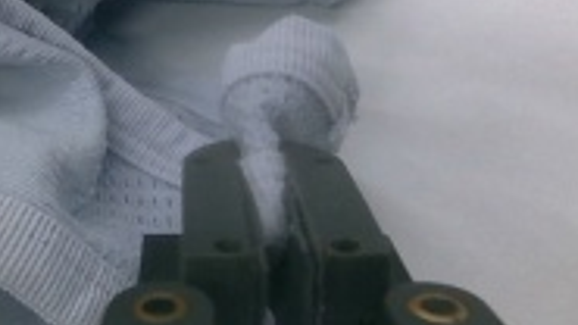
Between pixel (432, 217) and pixel (342, 310), the greater distance from the camera belongs to pixel (432, 217).
The camera depth at pixel (279, 79) is 13 centimetres.
From the viewpoint of this photo, pixel (507, 223) is 15 centimetres away.
The direct distance between pixel (279, 79) and pixel (432, 217) works out to 5 centimetres.
The camera sees pixel (388, 20) at a depth of 18 centimetres.
Comparing pixel (301, 220) and pixel (373, 170), the smaller distance from the camera belongs to pixel (301, 220).
